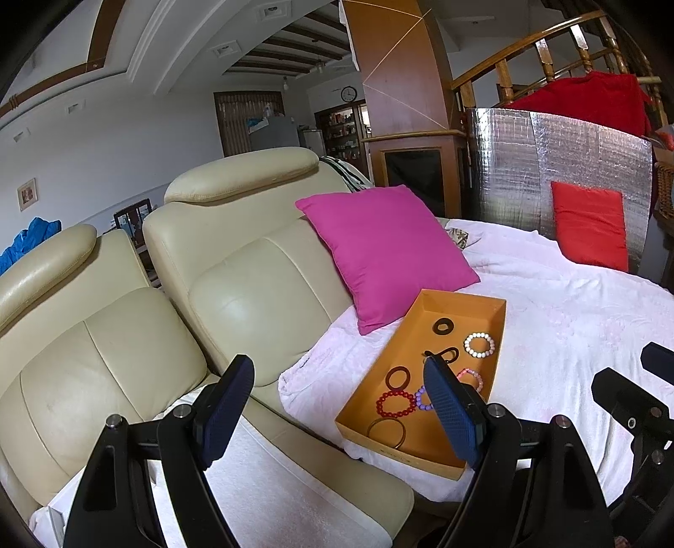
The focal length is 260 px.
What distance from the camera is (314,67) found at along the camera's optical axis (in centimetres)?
351.5

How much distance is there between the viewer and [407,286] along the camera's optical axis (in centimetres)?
56.7

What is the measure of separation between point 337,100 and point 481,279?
5378 mm

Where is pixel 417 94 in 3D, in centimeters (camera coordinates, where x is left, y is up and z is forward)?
(-34.2, 82.6, 82.9)

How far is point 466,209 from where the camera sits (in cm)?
109.4

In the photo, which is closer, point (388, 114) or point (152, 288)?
point (152, 288)

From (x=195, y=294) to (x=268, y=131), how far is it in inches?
166.68

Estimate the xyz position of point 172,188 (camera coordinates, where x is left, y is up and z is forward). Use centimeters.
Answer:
(44.4, 27.4, 55.8)

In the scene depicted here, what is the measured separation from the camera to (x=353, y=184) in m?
0.967

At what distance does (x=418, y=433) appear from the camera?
0.336m

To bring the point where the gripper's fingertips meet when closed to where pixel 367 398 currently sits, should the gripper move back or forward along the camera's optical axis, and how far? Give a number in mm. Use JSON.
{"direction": "forward", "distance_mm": 281}

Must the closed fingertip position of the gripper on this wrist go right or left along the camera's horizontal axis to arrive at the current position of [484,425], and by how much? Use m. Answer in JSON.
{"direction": "right", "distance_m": 0.047}

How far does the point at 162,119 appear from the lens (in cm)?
258.5

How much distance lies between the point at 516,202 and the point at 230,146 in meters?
4.304

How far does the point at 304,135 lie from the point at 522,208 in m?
4.412

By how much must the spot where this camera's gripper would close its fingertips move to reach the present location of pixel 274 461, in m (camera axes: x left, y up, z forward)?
(0.096, -0.229, 0.195)

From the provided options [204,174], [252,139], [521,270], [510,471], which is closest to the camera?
[510,471]

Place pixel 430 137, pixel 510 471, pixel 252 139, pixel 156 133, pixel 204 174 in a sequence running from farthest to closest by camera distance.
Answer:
pixel 252 139 → pixel 156 133 → pixel 430 137 → pixel 204 174 → pixel 510 471

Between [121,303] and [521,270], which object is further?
[521,270]

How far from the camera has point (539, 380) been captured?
0.335 m

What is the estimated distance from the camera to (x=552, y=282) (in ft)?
1.890

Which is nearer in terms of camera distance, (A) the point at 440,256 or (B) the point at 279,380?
(B) the point at 279,380

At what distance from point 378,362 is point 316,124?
5945mm

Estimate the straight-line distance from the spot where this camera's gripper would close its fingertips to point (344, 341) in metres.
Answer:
0.432

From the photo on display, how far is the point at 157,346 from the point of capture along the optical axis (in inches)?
18.54

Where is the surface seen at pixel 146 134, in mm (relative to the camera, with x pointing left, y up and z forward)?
(2761, 2251, 2483)

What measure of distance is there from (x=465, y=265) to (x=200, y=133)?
170.82 inches
